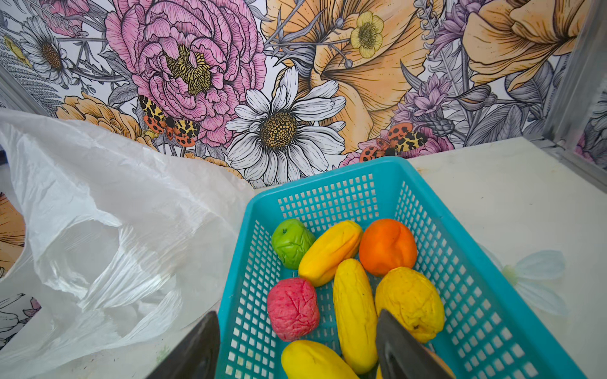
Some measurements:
what's the real distance point <338, 104> to point <361, 189>
Measure in cm.
Answer: roughly 21.4 cm
Point <71, 39> is how far from the camera? Measure in cm.
Answer: Around 46.8 cm.
Does point <365, 282> or point <396, 126> sit farther from the camera?
Answer: Point <396, 126> is more distant.
